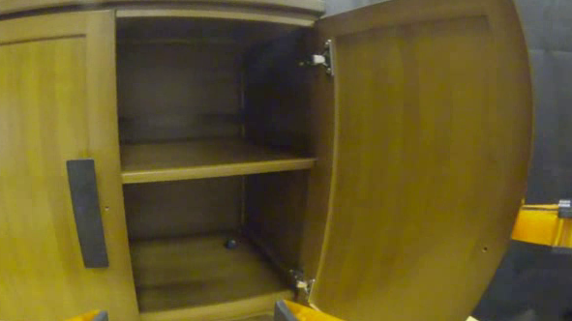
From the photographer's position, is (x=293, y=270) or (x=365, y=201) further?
(x=293, y=270)

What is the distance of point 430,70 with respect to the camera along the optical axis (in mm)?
286

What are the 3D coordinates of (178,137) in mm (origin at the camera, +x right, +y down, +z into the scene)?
(-255, -63, 705)

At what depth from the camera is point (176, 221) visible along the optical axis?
773mm

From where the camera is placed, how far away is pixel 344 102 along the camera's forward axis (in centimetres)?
40.3

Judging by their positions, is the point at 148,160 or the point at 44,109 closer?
the point at 44,109

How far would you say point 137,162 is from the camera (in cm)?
40.9

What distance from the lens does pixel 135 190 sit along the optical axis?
0.702 m

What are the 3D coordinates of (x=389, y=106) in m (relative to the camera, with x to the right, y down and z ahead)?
(0.123, -0.067, 0.340)

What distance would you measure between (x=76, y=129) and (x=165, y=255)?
49.5 cm

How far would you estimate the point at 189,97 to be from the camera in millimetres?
703

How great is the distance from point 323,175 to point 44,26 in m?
0.436

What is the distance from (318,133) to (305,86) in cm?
8.8

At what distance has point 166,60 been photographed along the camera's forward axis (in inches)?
25.92

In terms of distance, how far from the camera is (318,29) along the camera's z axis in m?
0.409

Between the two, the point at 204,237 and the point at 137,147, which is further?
the point at 204,237

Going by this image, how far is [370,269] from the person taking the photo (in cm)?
38.7

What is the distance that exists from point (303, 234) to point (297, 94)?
0.876ft

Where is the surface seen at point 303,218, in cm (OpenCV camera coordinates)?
(3.4, 11.3, 52.9)

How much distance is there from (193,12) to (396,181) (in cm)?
33.5

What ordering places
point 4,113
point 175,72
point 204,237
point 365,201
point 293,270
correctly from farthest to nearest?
point 204,237, point 175,72, point 293,270, point 365,201, point 4,113

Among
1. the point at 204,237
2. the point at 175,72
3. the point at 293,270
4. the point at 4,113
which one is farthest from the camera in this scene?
the point at 204,237

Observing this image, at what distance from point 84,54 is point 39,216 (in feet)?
0.772
